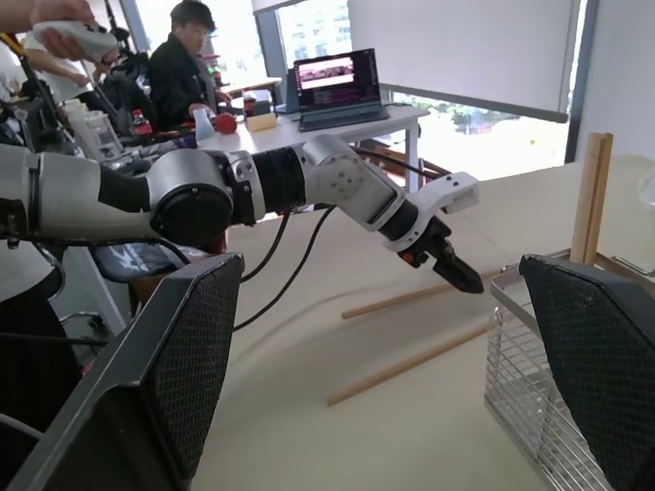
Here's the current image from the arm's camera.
Distance between the laptop at (x=338, y=86) and the spot at (x=316, y=397) please
(in cm)
Answer:
138.2 centimetres
Distance between the spot at (x=481, y=228) and the spot at (x=43, y=154) please
(in cm)
Answer:
54.1 centimetres
Distance between the spot at (x=582, y=251) and the spot at (x=232, y=306) please
(in cm)
Answer:
27.6 centimetres
Distance between the spot at (x=339, y=193) and the spot at (x=529, y=475) please
(in cm)
Answer:
27.3 centimetres
Which is closer to where the photo was taken from, the laptop at (x=338, y=86) or the spot at (x=481, y=228)?
Answer:
the spot at (x=481, y=228)
